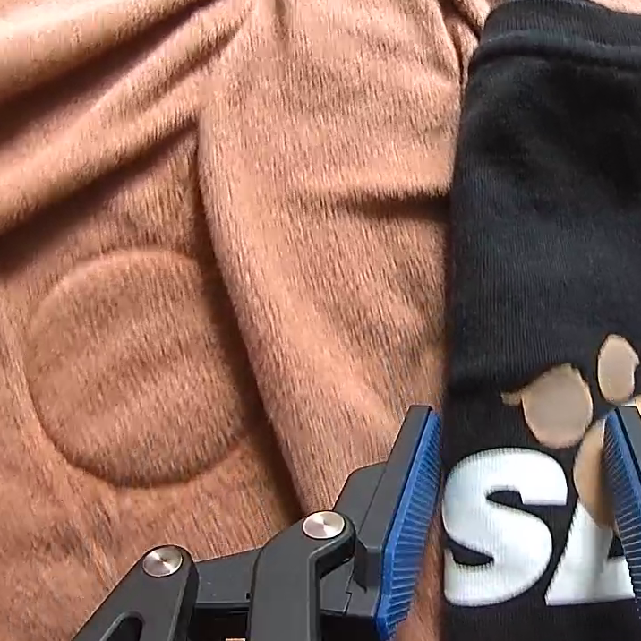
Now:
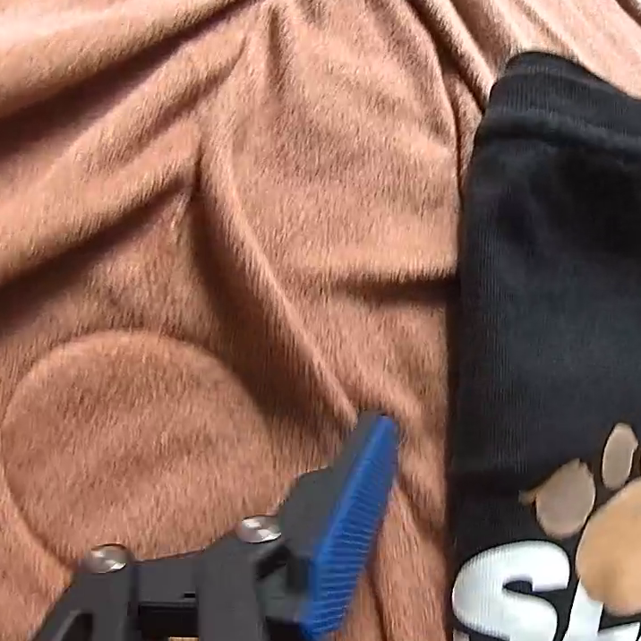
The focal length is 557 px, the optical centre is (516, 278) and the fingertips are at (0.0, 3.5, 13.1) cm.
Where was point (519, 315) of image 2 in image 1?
[503, 222]
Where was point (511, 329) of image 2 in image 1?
[494, 234]
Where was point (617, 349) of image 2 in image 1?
[621, 260]
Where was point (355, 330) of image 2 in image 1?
[355, 244]
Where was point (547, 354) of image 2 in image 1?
[535, 260]
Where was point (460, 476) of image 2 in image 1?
[451, 383]
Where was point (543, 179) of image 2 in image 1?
[530, 92]
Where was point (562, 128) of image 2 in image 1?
[546, 43]
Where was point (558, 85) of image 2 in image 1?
[543, 7]
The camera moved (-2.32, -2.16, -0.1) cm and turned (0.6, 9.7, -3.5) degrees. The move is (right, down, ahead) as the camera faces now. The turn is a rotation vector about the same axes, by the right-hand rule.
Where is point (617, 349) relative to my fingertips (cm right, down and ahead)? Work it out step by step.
In image 1: (621, 260)
Lens distortion: small
With the camera's turn undone = (621, 260) rotated by (-0.6, -9.7, 3.5) degrees = (526, 270)
Parallax in x = 526 - 617 = -91 px
Pixels from centre = 526 - 516 = 10 px
Depth = (focal length × move right - pixels from centre × move ahead) / parallax = (557 × (-2.32) - 10 × (-0.1)) / (-91) = (-1292.24 - (-1)) / (-91) = -1291.24 / (-91) = 14.2 cm
Right of the camera = (x - centre x) × depth / focal length = (617 - 516) × 14.2 / 557 = 2.6 cm
Down from the camera = (y - centre y) × depth / focal length = (349 - 278) × 14.2 / 557 = 1.8 cm
From the fingertips = (right, down, depth) - fingertips = (2.6, 1.8, 14.2) - (0.0, 3.5, 13.1) = (2.6, -1.7, 1.1) cm
Between the fingers? no
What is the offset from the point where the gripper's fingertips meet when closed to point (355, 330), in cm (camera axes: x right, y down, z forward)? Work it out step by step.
In image 1: (355, 244)
Lens distortion: small
With the camera's turn undone = (355, 244) rotated by (-0.6, -9.7, 3.5) degrees = (249, 234)
Parallax in x = 249 - 355 = -106 px
Pixels from centre = 249 - 516 = -267 px
Depth = (focal length × move right - pixels from centre × move ahead) / parallax = (557 × (-2.32) - (-267) × (-0.1)) / (-106) = (-1292.24 - 26.7) / (-106) = -1318.94 / (-106) = 12.4 cm
Right of the camera = (x - centre x) × depth / focal length = (355 - 516) × 12.4 / 557 = -3.6 cm
Down from the camera = (y - centre y) × depth / focal length = (330 - 278) × 12.4 / 557 = 1.2 cm
From the fingertips = (right, down, depth) - fingertips = (-3.6, 1.2, 12.4) - (0.0, 3.5, 13.1) = (-3.6, -2.3, -0.7) cm
Between the fingers? no
